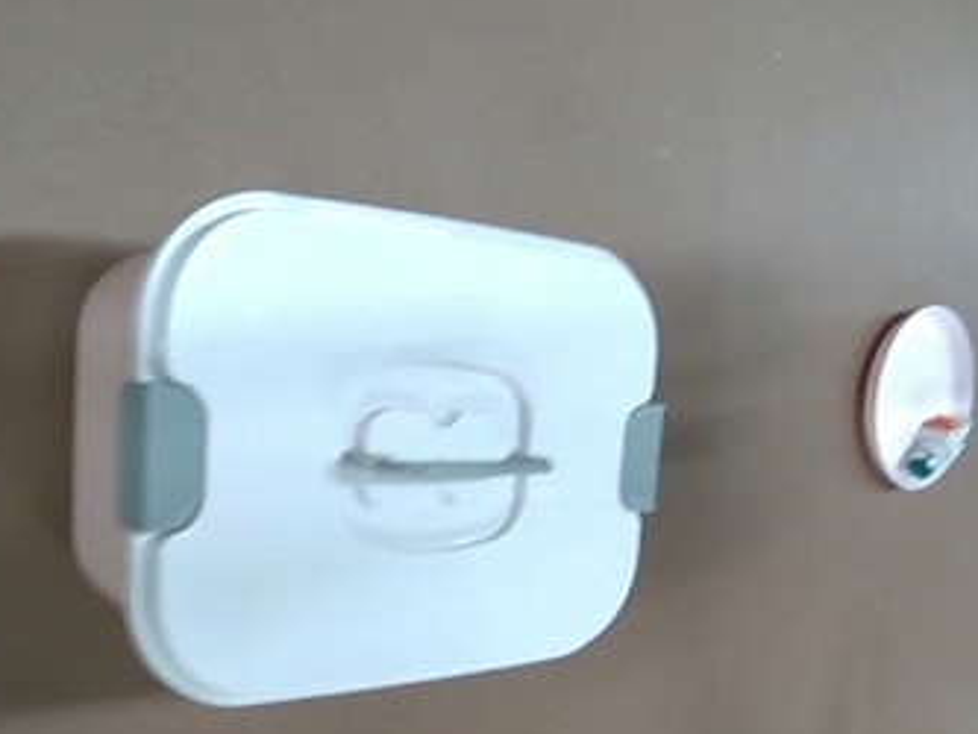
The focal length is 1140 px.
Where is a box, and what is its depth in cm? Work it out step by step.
Location: (386, 444)
Edge pixels: (367, 206), (367, 688)
Span in pixels = 688 - 206 = 482 px
Physical span ≈ 23.8 cm
Depth = focal length × physical span / span in pixels = 1140 × 23.8 / 482 = 56.3 cm
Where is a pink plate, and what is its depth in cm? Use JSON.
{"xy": [920, 397], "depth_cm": 112.9}
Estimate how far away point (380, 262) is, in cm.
54.5
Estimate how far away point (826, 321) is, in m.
1.033
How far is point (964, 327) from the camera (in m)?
1.160
